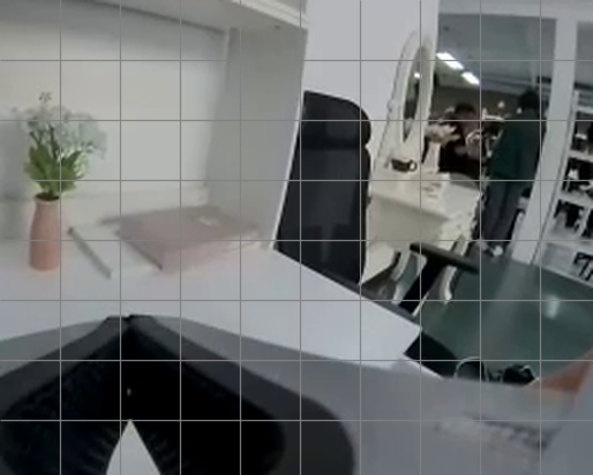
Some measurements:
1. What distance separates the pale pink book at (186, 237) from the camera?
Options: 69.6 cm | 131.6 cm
69.6 cm
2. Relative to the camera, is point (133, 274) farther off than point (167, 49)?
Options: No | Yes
No
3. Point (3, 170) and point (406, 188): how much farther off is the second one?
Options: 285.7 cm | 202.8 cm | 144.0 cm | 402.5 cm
144.0 cm
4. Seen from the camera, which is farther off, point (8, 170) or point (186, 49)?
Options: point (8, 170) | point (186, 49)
point (186, 49)
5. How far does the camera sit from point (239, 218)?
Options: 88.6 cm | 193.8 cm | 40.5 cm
88.6 cm
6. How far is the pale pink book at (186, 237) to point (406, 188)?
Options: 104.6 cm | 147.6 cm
147.6 cm
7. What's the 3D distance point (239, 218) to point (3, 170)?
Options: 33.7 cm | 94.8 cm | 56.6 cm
56.6 cm
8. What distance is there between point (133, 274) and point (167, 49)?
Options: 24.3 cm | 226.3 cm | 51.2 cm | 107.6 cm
51.2 cm
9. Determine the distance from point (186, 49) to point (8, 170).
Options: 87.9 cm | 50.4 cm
50.4 cm
